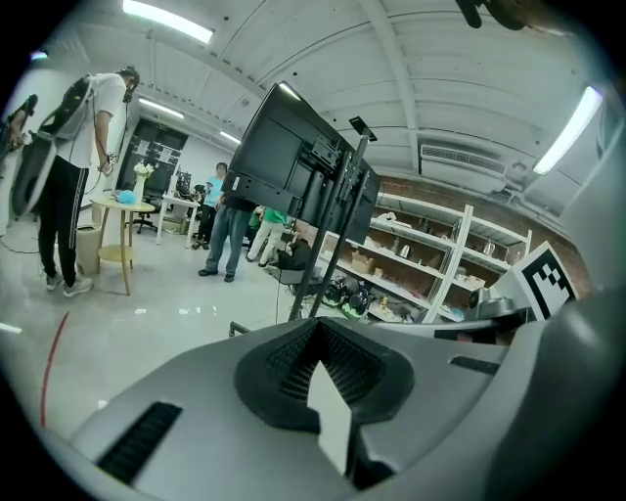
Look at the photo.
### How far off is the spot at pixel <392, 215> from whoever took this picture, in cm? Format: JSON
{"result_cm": 212.2}

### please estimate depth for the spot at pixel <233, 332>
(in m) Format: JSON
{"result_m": 0.974}

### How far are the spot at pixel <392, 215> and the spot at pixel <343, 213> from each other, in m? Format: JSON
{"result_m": 1.503}

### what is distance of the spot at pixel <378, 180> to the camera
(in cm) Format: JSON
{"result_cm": 129.2}

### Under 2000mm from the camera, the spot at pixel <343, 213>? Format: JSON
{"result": true}

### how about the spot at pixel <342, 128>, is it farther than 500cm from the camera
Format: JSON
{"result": false}

